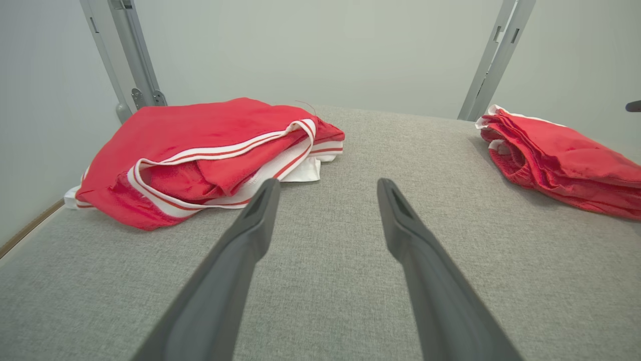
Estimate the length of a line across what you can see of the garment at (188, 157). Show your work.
Physical span ≈ 23.3 cm
Opposite edges: (80, 185), (328, 123)
Span in the image = √((328 - 80)² + (185 - 123)²) = 256 px
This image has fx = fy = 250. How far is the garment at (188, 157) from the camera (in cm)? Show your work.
Depth = focal length × physical span / span in the image = 250 × 23.3 / 256 = 22.8 cm
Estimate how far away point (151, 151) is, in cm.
22.8
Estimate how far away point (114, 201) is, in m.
0.204
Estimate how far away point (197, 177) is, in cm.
22.1
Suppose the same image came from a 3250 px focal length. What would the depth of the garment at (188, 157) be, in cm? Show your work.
Depth = focal length × physical span / span in the image = 3250 × 23.3 / 256 = 295.8 cm
